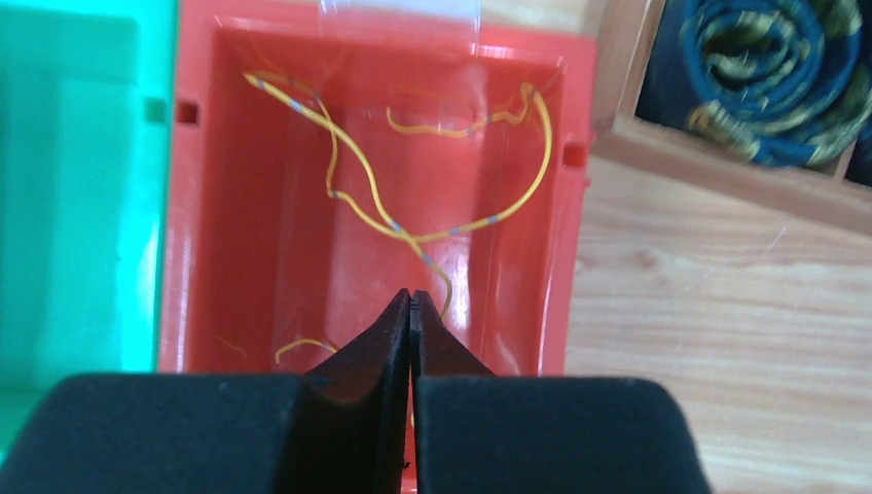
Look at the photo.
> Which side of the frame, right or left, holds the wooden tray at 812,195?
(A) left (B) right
(B)
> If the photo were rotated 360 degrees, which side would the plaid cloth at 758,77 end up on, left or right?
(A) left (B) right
(B)
